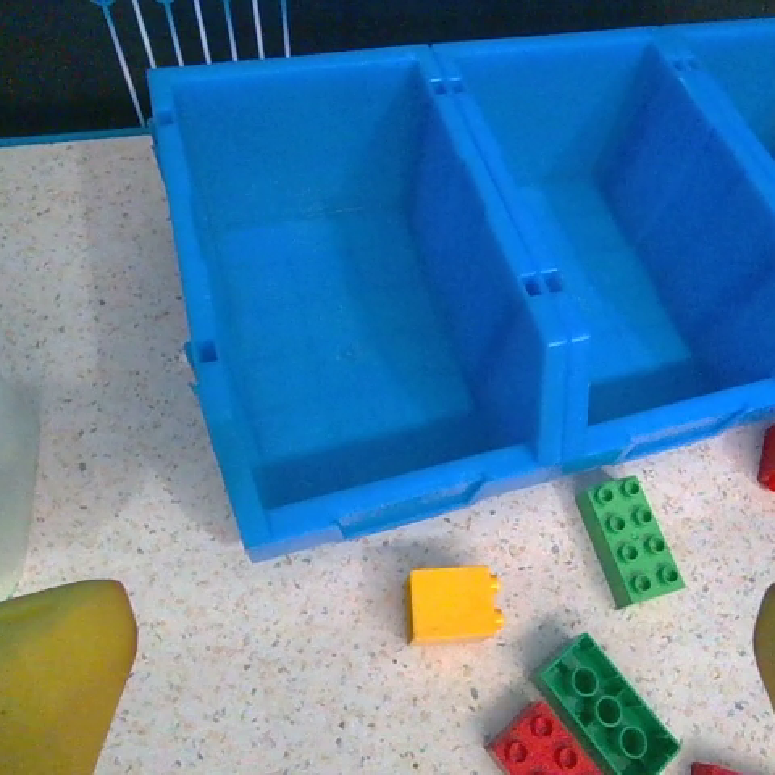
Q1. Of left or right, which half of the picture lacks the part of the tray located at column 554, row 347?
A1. Left.

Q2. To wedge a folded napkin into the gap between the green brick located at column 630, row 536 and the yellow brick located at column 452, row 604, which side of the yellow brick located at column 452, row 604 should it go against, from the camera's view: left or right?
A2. Right.

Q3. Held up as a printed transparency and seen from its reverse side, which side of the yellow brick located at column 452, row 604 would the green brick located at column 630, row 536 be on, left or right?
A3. Left.

